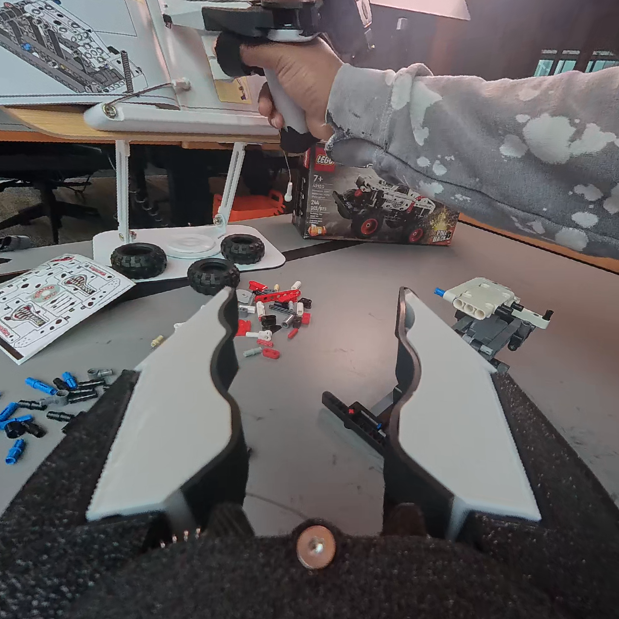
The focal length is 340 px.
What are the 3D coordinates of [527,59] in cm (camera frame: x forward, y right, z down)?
(393.8, 247.1, -280.0)

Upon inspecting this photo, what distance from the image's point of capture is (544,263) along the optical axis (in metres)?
0.59

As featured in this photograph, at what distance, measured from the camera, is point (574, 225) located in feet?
0.88

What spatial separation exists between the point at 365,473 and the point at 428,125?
28.3 centimetres

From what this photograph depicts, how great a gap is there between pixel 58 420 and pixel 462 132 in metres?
0.36

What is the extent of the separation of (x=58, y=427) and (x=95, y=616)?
0.23 meters

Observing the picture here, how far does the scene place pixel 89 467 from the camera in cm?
6.7

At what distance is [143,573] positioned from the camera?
4.8 centimetres

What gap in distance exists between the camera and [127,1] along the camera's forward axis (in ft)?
1.04

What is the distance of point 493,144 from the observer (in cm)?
27.7

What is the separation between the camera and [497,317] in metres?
0.29

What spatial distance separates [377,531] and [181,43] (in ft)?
1.50

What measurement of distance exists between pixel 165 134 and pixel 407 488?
0.39m

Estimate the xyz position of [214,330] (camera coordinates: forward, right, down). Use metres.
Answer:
(0.107, -0.029, 0.007)

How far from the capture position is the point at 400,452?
0.226 ft

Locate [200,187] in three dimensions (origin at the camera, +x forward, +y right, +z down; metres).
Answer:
(2.056, -0.621, -0.696)

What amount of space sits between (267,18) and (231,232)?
29.7 centimetres

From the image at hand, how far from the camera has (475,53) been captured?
678 millimetres
